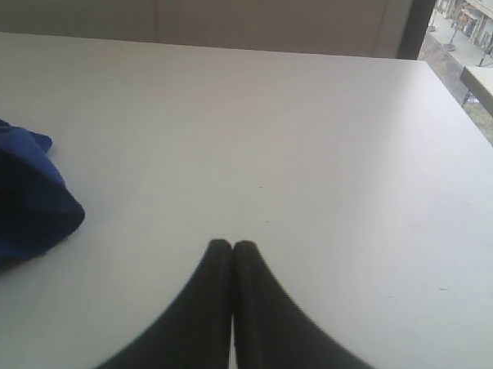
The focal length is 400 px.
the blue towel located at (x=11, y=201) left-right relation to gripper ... left
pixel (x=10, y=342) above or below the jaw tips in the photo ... below
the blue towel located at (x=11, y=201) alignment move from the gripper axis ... 170 millimeters to the left and 67 millimeters down
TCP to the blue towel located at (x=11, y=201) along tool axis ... 190 millimeters
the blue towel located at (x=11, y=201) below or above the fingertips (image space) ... above
